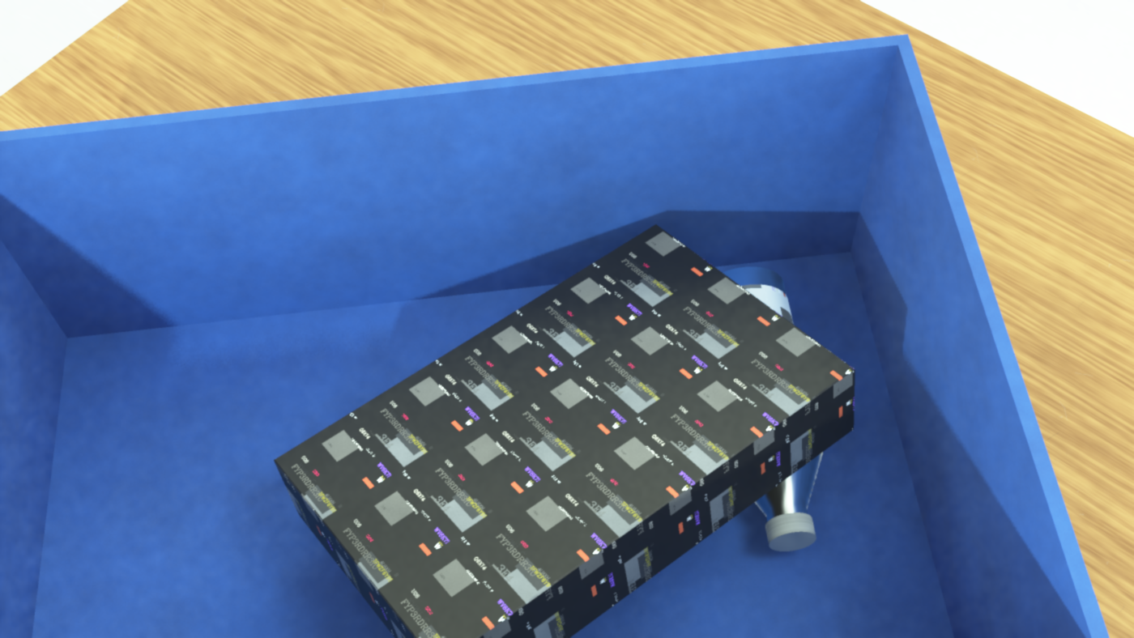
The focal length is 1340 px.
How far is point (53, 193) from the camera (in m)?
0.853
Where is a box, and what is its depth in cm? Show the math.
Pixel: (569, 448)
Edge pixels: (356, 589), (789, 322)
Apparent span = √((789 − 356)² + (589 − 322)²) = 509 px
Actual span ≈ 30.8 cm
Distance from the camera = focal length × actual span / apparent span = 1340 × 30.8 / 509 = 81.1 cm
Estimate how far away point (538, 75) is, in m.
0.817
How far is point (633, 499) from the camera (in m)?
0.754
